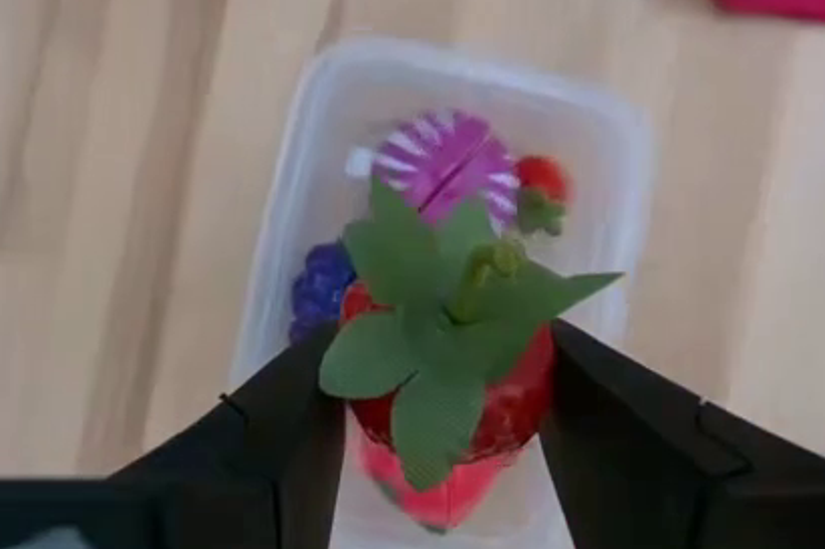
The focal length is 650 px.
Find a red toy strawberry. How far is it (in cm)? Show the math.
Location: (544, 179)
Endpoints: (542, 157), (542, 230)
Apparent size = 230 - 157 = 73 px
Actual size: about 2.8 cm
Distance from the camera = focal length * actual size / apparent size = 650 * 2.8 / 73 = 24.9 cm
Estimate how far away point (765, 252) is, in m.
0.272
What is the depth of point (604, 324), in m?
0.270
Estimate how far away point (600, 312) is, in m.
0.270
